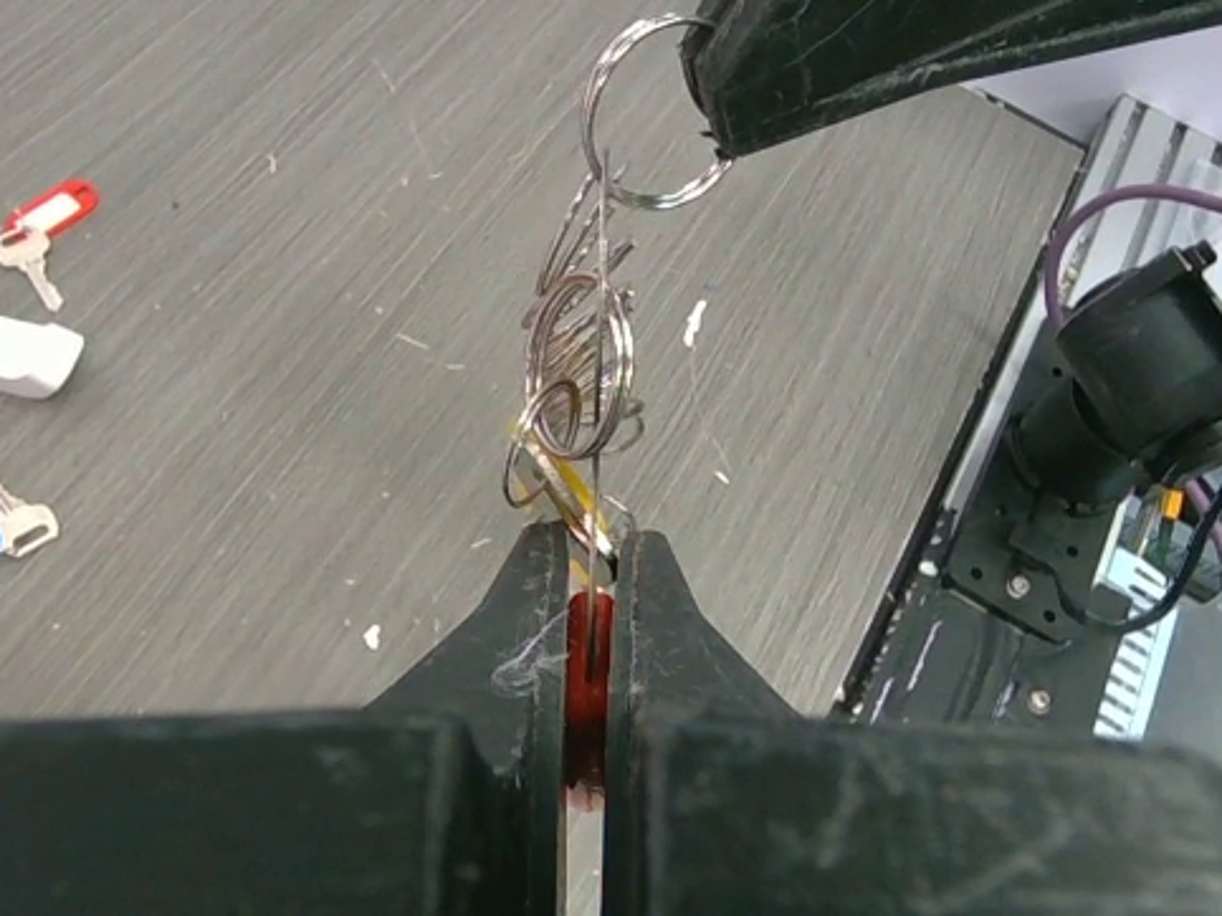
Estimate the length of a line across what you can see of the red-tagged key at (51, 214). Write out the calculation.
Real size ≈ 3.9 cm
Endpoints: (23, 230), (94, 191)
Apparent size = √((94 − 23)² + (230 − 191)²) = 81 px
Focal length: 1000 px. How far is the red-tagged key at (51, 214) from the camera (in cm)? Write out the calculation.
Distance = focal length × real size ÷ apparent size = 1000 × 3.9 ÷ 81 = 48.1 cm
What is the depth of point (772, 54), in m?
0.115
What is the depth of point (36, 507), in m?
0.432
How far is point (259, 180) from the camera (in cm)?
53.2
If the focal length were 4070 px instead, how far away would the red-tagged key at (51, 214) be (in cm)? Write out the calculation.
Distance = focal length × real size ÷ apparent size = 4070 × 3.9 ÷ 81 = 196.0 cm
